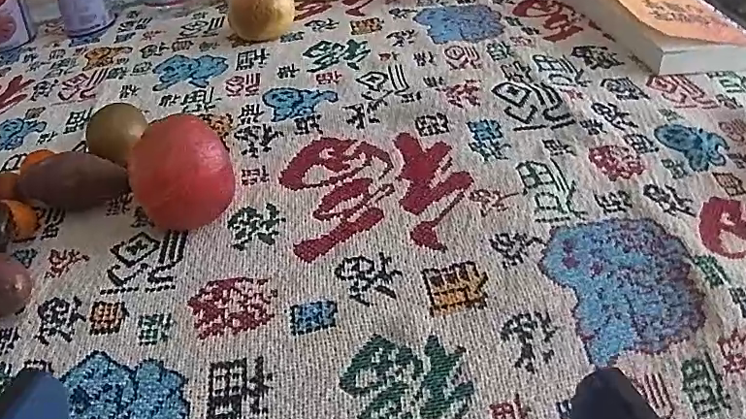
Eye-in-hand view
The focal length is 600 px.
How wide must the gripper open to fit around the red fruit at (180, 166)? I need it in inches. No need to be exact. 2 inches
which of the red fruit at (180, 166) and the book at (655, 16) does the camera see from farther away the book
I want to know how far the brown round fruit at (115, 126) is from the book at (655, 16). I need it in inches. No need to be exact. 19 inches
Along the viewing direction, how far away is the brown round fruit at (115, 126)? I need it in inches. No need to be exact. 16 inches
